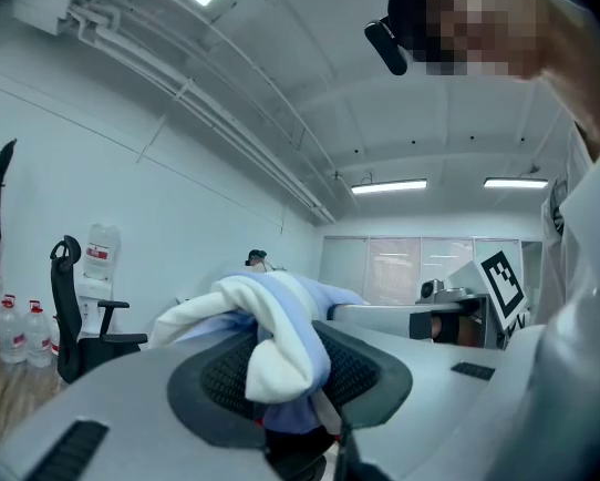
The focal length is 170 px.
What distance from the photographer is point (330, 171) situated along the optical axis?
3166mm

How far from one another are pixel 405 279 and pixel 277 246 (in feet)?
8.002

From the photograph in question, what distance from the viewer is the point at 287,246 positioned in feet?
10.326

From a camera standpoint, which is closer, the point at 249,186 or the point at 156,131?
the point at 156,131

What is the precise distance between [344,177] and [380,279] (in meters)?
2.189

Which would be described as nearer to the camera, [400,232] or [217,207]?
[217,207]

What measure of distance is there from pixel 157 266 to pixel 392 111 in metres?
3.478

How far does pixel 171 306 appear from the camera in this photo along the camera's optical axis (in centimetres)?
138.2

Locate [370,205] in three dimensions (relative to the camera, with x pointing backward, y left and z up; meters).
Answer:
(-3.529, -1.545, 0.760)

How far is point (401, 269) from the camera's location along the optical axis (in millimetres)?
2912

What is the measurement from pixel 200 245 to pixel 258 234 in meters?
0.948

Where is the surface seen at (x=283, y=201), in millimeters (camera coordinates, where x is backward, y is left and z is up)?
(-3054, 293, 736)

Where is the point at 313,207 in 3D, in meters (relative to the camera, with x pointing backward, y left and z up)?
(-3.196, -0.271, 0.630)

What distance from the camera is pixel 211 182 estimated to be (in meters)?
1.811

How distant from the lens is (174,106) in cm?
127.8

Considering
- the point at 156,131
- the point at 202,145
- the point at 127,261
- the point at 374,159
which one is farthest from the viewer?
the point at 374,159

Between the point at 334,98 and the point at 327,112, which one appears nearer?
the point at 334,98

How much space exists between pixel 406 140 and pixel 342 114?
1.155 meters

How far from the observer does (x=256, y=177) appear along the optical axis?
246.3 cm

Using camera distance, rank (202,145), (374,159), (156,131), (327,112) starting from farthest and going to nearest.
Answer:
1. (374,159)
2. (327,112)
3. (202,145)
4. (156,131)

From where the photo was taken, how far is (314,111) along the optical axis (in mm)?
2145

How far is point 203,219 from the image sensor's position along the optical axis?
5.695 feet

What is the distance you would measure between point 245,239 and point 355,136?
2449mm
